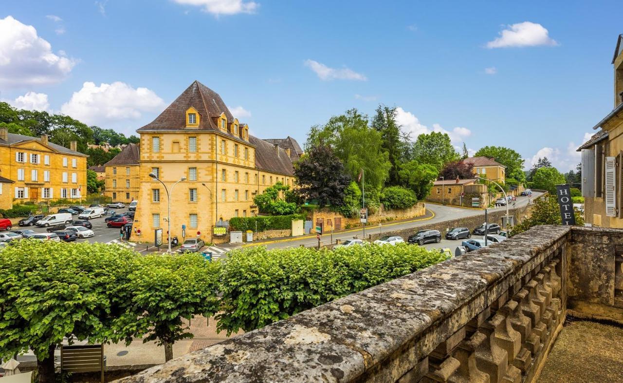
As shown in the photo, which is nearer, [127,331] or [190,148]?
[127,331]

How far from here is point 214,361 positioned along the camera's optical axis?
1.34 metres

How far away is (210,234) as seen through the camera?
32.6 meters

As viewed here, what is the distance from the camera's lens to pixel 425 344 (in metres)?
1.75

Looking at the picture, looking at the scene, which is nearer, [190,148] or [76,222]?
[190,148]

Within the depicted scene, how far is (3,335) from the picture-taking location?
829 cm

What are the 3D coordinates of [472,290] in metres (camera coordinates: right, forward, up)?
(1.09, 2.18, -0.67)

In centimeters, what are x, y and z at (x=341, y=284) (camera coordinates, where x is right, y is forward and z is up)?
(78, 838, -243)

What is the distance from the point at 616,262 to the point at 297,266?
21.1 ft

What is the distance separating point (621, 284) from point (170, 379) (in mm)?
6209

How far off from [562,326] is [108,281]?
33.7ft

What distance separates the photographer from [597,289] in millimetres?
4891

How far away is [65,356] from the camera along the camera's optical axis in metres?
8.98

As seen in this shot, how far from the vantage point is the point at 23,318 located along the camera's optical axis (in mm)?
8633

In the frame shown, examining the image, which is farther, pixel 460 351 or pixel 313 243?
pixel 313 243

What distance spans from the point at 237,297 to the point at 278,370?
8387 millimetres

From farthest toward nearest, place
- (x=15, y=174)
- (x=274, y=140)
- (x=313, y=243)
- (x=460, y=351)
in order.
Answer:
(x=274, y=140) → (x=15, y=174) → (x=313, y=243) → (x=460, y=351)

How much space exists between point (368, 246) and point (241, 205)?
96.6 ft

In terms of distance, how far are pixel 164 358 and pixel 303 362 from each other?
13299 mm

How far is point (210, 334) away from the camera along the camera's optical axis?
46.8ft

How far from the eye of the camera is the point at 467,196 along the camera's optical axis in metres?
61.3

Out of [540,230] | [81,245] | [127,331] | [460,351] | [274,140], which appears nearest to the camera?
[460,351]

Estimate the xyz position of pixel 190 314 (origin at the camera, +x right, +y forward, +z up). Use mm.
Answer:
(-3434, 9117, -3489)
